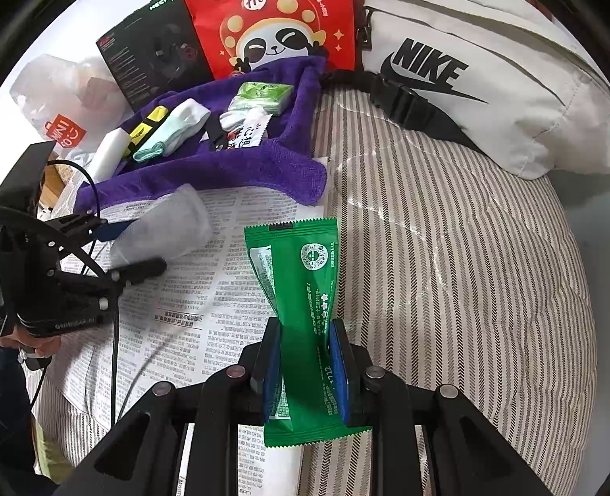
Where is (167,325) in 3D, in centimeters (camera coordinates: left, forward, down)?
(10.3, 15.4, 5.6)

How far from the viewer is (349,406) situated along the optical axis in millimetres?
63

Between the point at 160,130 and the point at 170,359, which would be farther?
the point at 160,130

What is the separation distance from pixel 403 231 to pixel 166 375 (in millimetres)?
198

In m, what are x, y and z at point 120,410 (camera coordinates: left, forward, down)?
(0.151, 0.120, 0.128)

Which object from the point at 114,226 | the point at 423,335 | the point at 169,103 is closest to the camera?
the point at 423,335

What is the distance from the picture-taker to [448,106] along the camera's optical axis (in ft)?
0.626

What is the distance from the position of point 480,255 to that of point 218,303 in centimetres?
19.3

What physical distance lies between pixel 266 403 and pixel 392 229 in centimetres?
14.1

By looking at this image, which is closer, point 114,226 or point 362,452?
point 362,452

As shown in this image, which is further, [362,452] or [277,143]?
[277,143]

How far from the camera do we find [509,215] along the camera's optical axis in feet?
0.526

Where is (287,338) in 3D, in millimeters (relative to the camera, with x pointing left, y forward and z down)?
(8, 110, 43)

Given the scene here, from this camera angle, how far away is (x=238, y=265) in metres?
0.168

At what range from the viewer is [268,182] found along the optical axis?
0.644ft

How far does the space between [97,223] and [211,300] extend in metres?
0.137

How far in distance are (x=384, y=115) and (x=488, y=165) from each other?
0.428ft

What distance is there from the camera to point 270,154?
175mm

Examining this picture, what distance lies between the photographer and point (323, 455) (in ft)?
0.327

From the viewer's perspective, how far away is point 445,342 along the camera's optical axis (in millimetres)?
123

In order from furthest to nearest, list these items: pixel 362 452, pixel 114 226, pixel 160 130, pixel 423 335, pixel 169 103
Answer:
1. pixel 169 103
2. pixel 160 130
3. pixel 114 226
4. pixel 423 335
5. pixel 362 452

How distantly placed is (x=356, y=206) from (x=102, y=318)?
0.671ft

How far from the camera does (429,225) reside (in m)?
0.165
